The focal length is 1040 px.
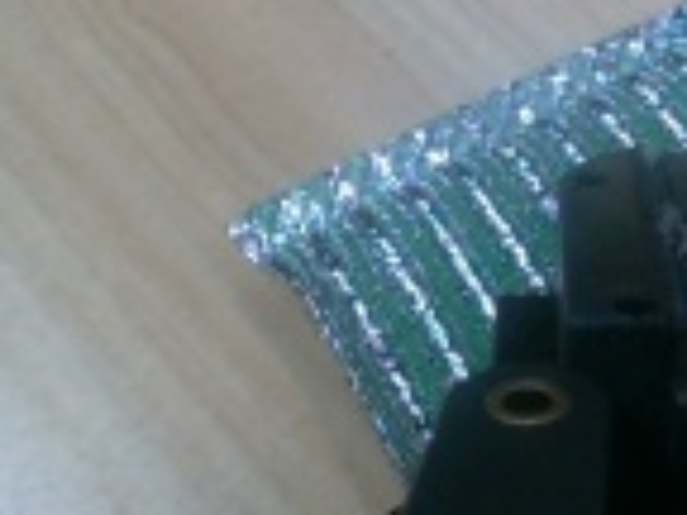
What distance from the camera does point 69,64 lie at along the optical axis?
152 millimetres

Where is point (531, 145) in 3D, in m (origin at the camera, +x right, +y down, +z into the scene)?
(0.023, -0.014, 0.124)

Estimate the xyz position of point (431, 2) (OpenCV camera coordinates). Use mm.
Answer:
(13, -37, 150)

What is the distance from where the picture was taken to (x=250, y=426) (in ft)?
0.419

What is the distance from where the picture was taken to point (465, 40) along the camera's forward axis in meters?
0.147

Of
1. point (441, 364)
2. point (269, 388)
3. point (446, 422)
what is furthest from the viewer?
point (269, 388)

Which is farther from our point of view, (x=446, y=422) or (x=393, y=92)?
(x=393, y=92)

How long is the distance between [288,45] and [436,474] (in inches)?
3.74

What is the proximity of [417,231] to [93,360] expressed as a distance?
0.144ft

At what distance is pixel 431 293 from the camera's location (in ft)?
0.367

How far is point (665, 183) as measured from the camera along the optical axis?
0.321ft

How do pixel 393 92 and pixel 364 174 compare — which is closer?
pixel 364 174

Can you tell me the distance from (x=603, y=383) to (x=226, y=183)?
0.246ft

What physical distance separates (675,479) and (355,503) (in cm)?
5.1

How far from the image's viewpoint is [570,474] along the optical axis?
65 mm

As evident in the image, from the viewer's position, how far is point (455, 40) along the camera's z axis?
0.483 ft

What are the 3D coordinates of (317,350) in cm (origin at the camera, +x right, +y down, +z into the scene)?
(-0.2, 1.0, 12.1)

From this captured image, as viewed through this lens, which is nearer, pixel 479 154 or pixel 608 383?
pixel 608 383

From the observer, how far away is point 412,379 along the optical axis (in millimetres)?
106

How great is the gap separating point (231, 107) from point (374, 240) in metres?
0.040

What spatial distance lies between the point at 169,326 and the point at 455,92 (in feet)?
0.156

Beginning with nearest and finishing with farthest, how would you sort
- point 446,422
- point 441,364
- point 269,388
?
1. point 446,422
2. point 441,364
3. point 269,388

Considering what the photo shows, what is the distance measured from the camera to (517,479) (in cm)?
6.6
